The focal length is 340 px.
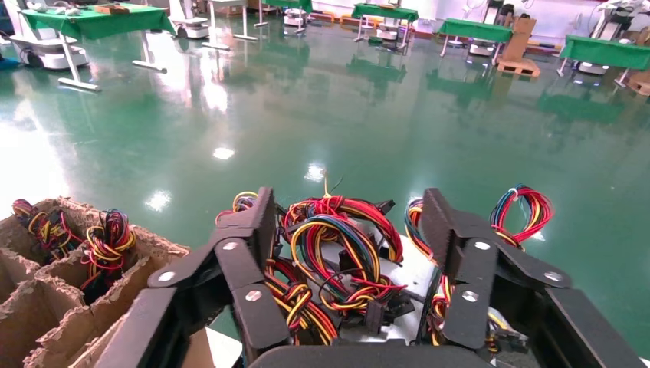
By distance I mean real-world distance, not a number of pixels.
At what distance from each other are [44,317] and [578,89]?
6.26 meters

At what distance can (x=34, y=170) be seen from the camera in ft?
6.92

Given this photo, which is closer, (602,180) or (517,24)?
(602,180)

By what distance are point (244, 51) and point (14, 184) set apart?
368.6cm

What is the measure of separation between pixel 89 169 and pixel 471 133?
10.632 feet

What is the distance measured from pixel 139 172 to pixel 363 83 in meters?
2.95

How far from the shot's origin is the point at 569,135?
11.175 ft

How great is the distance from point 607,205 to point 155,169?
3.21m

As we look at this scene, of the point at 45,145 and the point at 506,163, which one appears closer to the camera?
the point at 45,145

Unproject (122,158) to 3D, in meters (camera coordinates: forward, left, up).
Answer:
(2.335, 1.444, 0.207)

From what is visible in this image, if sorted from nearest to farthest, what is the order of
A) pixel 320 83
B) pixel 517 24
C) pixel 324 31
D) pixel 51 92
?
1. pixel 51 92
2. pixel 320 83
3. pixel 517 24
4. pixel 324 31

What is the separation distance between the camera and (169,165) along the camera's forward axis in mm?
2323

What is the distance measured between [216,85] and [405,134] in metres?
2.17

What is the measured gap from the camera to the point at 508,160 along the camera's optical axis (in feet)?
9.57

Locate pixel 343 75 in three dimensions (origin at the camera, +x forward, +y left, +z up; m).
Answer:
(4.490, -0.216, 1.509)

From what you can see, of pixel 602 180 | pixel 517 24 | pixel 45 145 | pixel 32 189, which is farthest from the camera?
pixel 517 24

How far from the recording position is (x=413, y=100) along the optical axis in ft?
12.84

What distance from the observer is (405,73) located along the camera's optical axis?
15.848 feet

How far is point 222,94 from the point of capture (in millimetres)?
3529

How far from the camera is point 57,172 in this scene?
2125 mm

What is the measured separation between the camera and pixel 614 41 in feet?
17.19

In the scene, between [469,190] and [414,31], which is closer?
[469,190]

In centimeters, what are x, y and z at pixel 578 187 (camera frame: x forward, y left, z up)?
(259.2, -196.0, 0.3)
